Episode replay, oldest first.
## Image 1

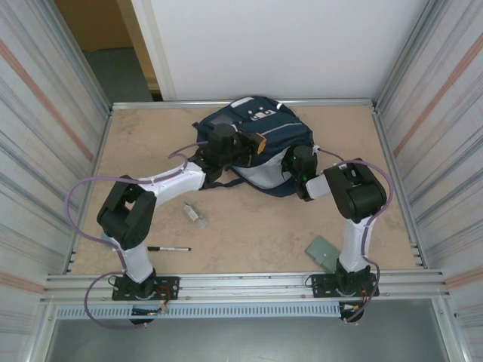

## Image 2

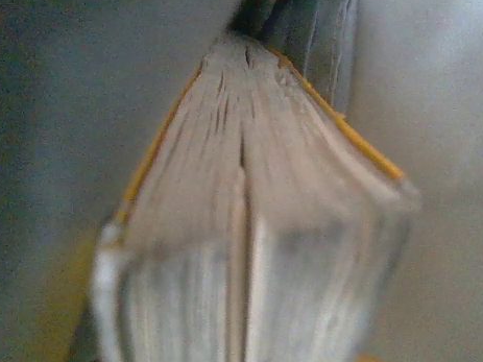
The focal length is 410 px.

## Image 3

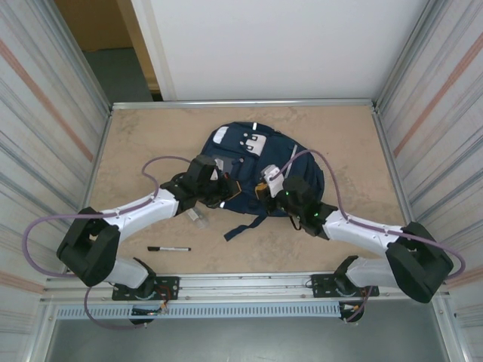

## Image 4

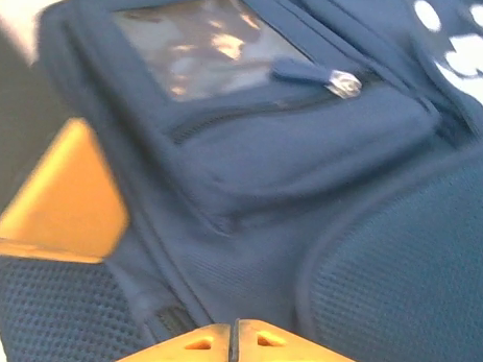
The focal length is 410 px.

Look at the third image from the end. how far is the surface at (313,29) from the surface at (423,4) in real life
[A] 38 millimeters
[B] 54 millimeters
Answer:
[A]
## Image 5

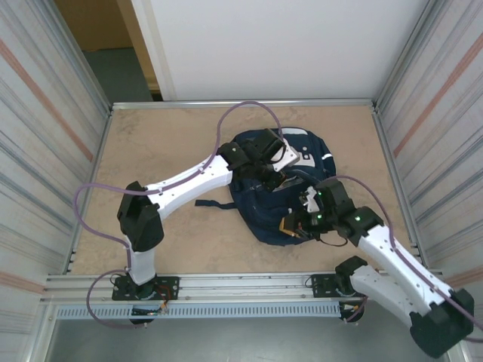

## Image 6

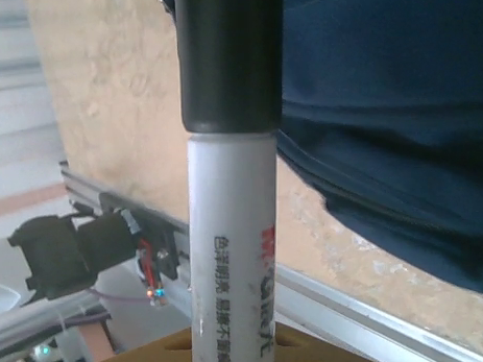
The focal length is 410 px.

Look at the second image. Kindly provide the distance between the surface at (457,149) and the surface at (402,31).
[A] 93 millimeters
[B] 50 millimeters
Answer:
[B]
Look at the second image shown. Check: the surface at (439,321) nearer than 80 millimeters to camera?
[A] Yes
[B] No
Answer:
[B]
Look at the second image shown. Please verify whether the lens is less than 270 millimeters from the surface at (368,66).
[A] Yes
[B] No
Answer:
[A]
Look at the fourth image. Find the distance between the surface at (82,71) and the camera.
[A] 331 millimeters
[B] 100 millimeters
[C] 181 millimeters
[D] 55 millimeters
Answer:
[C]
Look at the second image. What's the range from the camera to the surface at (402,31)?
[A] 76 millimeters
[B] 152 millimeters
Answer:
[B]
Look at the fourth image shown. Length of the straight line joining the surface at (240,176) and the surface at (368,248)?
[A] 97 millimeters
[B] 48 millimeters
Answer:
[B]
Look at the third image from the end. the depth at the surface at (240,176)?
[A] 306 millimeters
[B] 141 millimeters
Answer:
[B]
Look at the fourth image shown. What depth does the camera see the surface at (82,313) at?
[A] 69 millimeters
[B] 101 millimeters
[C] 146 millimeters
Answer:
[C]
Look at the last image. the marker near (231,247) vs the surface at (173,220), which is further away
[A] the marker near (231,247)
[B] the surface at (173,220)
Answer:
[B]
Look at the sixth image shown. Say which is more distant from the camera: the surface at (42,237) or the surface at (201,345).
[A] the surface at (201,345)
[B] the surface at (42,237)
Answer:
[B]
